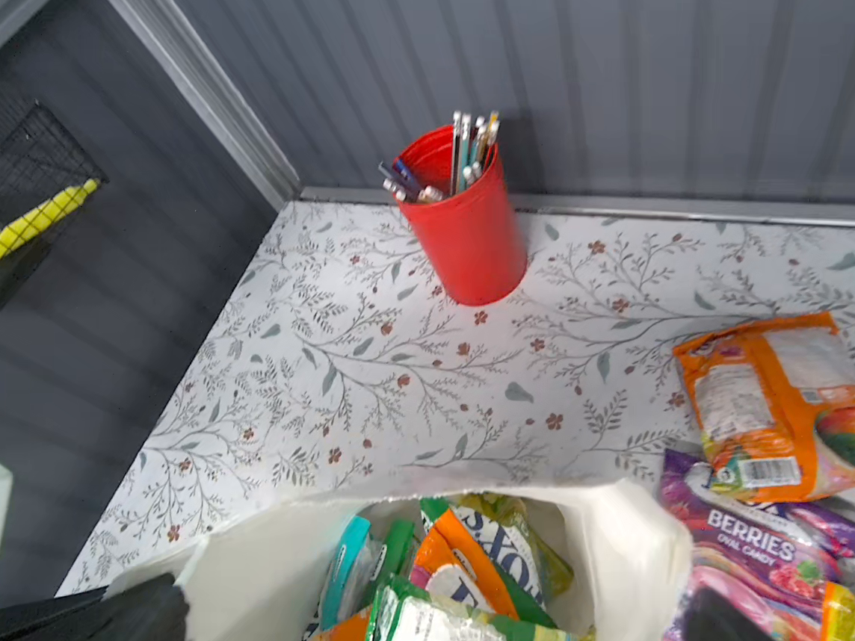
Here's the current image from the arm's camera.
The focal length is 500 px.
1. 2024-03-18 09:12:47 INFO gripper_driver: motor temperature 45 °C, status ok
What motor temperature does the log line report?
45 °C
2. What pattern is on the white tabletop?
It has a print of thin leafy branches with small reddish-brown flowers.
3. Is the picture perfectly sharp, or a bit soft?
It is a bit soft and grainy, though most things are still easy to make out.
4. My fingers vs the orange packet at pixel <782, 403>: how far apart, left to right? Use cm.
26.4 cm to the right
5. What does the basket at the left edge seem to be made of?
It looks like black wire mesh, probably metal.
